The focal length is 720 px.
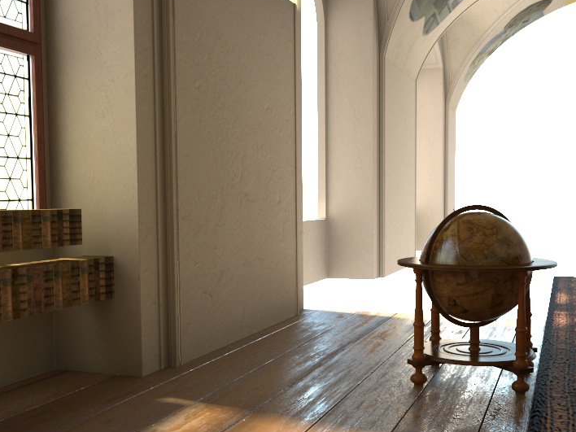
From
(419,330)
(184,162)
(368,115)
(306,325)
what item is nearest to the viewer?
(419,330)

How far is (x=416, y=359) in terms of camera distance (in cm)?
569

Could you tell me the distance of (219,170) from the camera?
7.30m

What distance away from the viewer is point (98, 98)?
244 inches

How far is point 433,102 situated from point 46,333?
16.3 m

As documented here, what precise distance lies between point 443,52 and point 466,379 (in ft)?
53.0

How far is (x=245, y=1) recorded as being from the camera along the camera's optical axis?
7.90 metres

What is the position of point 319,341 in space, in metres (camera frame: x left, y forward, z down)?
(-0.33, 7.58, 1.33)

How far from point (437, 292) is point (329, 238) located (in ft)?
26.3

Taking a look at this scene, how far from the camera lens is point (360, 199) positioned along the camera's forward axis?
1352 cm

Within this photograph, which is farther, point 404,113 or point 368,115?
point 404,113

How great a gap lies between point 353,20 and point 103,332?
9.04 meters

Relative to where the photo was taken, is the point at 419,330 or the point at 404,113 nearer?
the point at 419,330

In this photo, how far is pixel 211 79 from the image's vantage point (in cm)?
714

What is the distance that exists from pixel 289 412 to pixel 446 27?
13.4 meters

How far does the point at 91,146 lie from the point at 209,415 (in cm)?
261

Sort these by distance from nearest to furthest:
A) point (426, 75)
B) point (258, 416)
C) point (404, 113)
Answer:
point (258, 416) → point (404, 113) → point (426, 75)

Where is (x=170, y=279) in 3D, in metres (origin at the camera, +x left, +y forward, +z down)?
(1.05, 6.46, 0.57)

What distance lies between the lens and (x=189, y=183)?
6.73 m

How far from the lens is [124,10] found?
6.09 m

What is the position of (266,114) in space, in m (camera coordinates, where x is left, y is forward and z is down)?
(0.25, 8.44, -1.18)

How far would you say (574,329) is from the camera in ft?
26.1

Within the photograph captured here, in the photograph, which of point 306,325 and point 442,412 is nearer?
point 442,412
